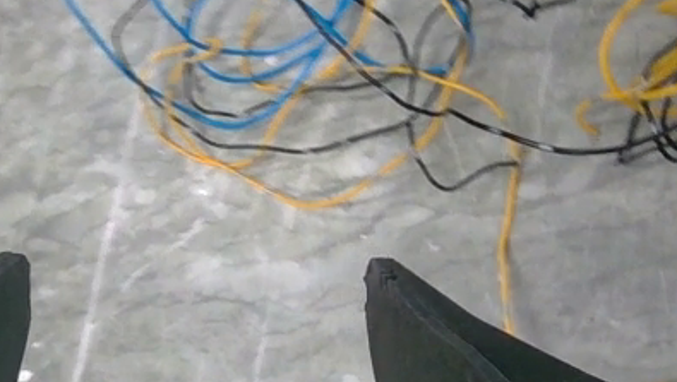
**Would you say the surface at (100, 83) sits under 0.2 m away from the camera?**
No.

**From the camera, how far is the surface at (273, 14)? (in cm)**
27.4 cm.

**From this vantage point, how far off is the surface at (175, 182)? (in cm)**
28.6 cm.

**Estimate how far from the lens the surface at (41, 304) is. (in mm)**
302 mm.

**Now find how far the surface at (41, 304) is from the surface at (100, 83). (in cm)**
9.7 cm.

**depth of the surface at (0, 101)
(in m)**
0.308 m.

